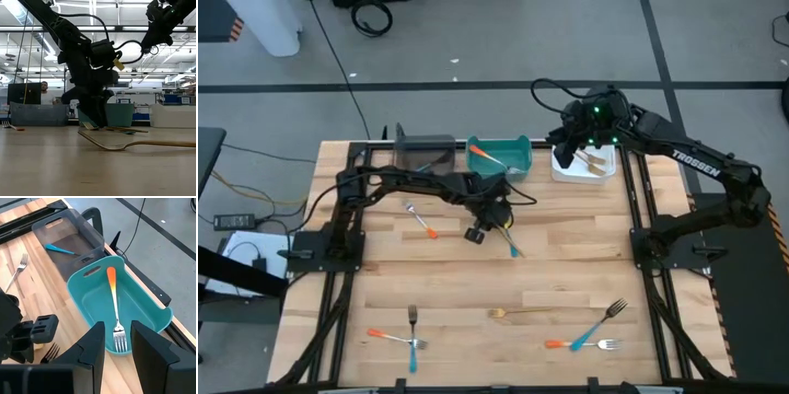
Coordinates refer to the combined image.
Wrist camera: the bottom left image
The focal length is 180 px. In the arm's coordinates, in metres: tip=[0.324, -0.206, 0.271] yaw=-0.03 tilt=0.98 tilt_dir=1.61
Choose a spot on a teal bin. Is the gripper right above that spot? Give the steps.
Teal bin: at (93, 301)
Where the gripper would land: (122, 390)
Gap right in the image ≈ -0.059 m
Gap up in the image ≈ 0.194 m
Image right, in the arm's axes = (cos(yaw), sin(yaw)) = (cos(-0.03), sin(-0.03)) = (1.000, -0.030)
Image up, in the arm's axes = (-sin(yaw), cos(yaw)) = (0.030, 1.000)
Move = gap right × image right + gap up × image up = -0.059 × (1.000, -0.030) + 0.194 × (0.030, 1.000) = (-0.053, 0.196) m
Target = tip + move = (0.324, -0.206) + (-0.053, 0.196) = (0.271, -0.010) m
Length of the move = √((-0.053)² + 0.196²) = 0.203 m
Lined up (within 0.02 m)? 0.203 ≥ 0.02, so no
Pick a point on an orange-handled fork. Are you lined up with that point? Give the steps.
Orange-handled fork: at (114, 301)
Where the gripper would land: (122, 390)
Gap right in the image ≈ -0.007 m
Gap up in the image ≈ 0.176 m
Image right, in the arm's axes = (cos(yaw), sin(yaw)) = (cos(-0.03), sin(-0.03)) = (1.000, -0.030)
Image up, in the arm's axes = (-sin(yaw), cos(yaw)) = (0.030, 1.000)
Move = gap right × image right + gap up × image up = -0.007 × (1.000, -0.030) + 0.176 × (0.030, 1.000) = (-0.002, 0.176) m
Target = tip + move = (0.324, -0.206) + (-0.002, 0.176) = (0.322, -0.030) m
Length of the move = √((-0.002)² + 0.176²) = 0.176 m
Lined up (within 0.02 m)? 0.176 ≥ 0.02, so no
